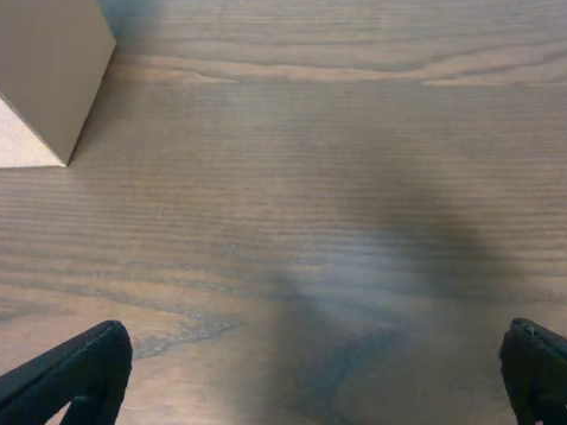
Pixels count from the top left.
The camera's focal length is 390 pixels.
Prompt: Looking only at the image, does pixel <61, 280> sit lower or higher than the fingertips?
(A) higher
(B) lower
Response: (A)

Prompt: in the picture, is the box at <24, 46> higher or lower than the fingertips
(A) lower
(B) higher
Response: (B)

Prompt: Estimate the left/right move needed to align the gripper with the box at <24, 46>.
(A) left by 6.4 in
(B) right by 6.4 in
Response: (A)

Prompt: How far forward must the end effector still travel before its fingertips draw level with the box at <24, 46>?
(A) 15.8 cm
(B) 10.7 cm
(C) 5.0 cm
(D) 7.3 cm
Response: (A)

